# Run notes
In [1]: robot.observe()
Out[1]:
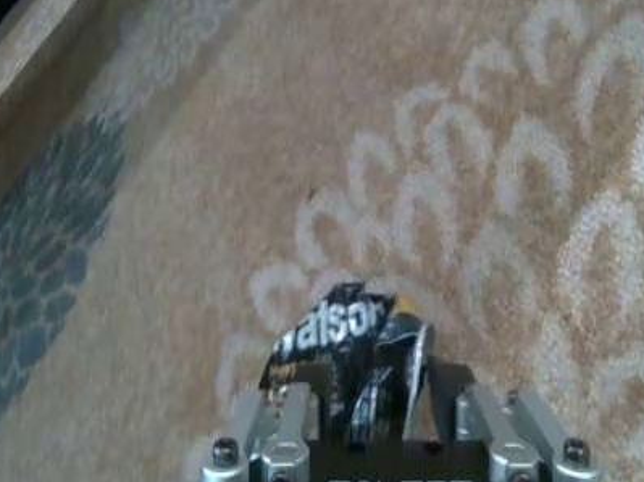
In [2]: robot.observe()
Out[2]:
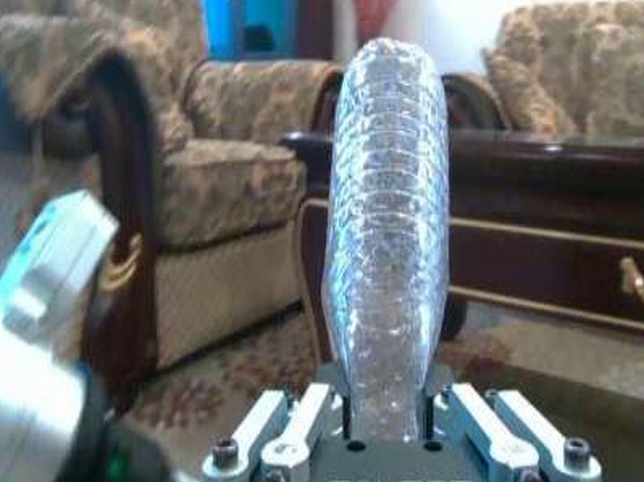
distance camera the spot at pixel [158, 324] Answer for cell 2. about 1314 millimetres
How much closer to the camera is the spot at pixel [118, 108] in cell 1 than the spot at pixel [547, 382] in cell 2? 736 millimetres
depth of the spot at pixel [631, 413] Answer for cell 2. about 1218 millimetres
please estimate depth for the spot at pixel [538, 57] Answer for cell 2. about 2326 millimetres
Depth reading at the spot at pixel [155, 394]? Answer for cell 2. about 1328 millimetres
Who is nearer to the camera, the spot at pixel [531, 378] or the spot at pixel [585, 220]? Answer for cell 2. the spot at pixel [585, 220]
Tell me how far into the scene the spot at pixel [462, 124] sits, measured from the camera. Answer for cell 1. about 295 millimetres
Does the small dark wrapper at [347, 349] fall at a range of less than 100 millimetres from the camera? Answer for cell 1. no
